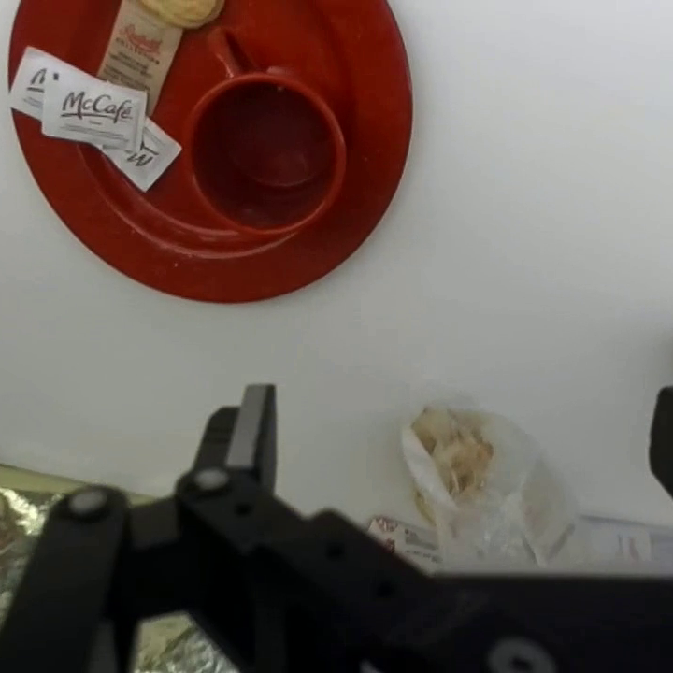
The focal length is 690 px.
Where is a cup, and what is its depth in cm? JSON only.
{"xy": [266, 146], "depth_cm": 45.5}
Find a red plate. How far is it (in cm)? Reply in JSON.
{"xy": [158, 236], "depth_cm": 48.5}
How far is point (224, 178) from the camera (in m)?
0.435
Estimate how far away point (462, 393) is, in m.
0.525
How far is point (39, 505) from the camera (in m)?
0.577
